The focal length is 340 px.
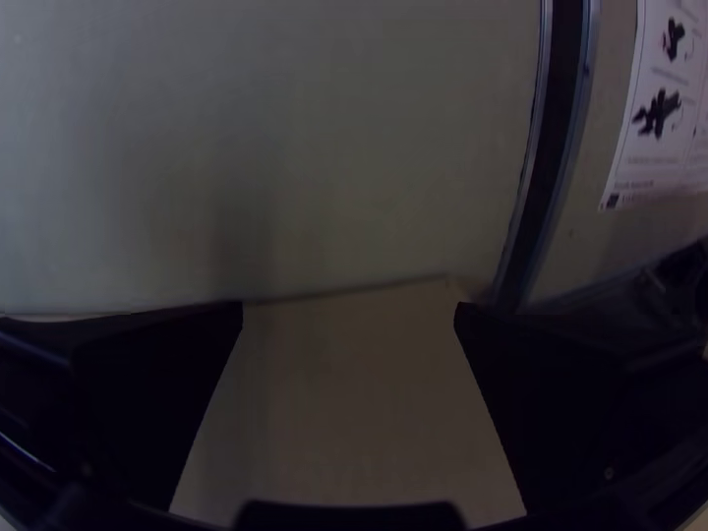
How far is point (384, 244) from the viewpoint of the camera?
1.697 feet

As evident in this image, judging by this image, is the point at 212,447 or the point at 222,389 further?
the point at 222,389

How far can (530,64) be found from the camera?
35.7cm

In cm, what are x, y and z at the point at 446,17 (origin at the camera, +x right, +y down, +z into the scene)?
(11.3, -29.0, 31.0)

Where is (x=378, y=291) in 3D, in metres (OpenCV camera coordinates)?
(0.039, 0.043, 0.549)

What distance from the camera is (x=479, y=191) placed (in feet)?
1.58

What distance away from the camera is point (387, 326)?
0.50m

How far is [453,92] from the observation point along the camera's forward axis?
14.84 inches

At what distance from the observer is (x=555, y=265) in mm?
616

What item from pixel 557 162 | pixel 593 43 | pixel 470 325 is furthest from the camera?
pixel 557 162

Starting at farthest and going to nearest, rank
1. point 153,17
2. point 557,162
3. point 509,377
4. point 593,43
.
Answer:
1. point 557,162
2. point 593,43
3. point 153,17
4. point 509,377

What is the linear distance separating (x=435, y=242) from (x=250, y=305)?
1.033ft

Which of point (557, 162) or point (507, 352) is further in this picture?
point (557, 162)

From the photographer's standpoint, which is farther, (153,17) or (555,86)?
(555,86)

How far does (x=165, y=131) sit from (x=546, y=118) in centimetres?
53.1

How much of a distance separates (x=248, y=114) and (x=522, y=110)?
374 millimetres

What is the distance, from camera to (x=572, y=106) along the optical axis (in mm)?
399

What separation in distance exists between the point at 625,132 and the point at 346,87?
0.51 metres

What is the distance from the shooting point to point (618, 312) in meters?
1.43

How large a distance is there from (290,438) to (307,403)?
0.172ft

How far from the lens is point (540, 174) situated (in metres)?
0.47

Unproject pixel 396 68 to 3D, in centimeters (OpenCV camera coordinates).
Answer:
(5.2, -23.1, 34.8)

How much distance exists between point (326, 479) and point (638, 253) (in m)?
0.93
